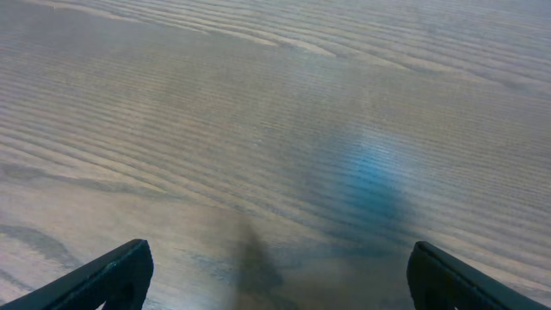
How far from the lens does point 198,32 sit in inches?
11.85

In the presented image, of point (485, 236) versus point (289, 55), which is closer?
point (485, 236)

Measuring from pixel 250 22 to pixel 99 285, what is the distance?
0.986 ft

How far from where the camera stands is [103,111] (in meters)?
0.24

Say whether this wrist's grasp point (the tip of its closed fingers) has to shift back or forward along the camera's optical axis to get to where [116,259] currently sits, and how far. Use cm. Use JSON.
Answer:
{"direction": "back", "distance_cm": 1.8}

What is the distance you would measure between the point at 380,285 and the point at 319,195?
6.8 centimetres

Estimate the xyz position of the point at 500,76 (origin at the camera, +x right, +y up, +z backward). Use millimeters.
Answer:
(217, 77, -269)

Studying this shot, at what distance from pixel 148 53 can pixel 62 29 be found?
0.11 m

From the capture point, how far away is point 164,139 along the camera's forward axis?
0.749ft

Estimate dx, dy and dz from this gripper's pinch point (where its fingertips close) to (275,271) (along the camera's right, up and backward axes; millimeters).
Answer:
(-1, -40, -81)

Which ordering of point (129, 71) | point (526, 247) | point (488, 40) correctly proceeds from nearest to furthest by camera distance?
point (526, 247) < point (129, 71) < point (488, 40)

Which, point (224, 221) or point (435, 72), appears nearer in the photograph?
point (224, 221)

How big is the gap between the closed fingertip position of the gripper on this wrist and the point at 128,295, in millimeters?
46

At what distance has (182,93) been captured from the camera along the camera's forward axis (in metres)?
0.25

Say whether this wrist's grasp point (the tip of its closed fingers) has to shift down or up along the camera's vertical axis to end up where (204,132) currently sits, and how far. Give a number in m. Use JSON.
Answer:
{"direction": "up", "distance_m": 0.053}

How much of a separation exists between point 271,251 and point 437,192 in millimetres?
129

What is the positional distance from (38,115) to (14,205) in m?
0.08

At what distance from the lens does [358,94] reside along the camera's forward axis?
0.26 metres

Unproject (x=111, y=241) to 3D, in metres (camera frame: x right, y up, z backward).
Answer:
(-0.111, -0.057, -0.186)

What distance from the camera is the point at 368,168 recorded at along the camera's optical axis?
21.5cm

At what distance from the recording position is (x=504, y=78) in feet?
0.88

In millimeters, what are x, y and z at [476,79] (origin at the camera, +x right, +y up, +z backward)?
(191, 73, -266)

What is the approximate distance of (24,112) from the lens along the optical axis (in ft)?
0.80

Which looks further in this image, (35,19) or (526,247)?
(35,19)

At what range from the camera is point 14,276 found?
17.4cm

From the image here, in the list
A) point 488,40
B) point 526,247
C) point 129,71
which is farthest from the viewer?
point 488,40

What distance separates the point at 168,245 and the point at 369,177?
0.494ft
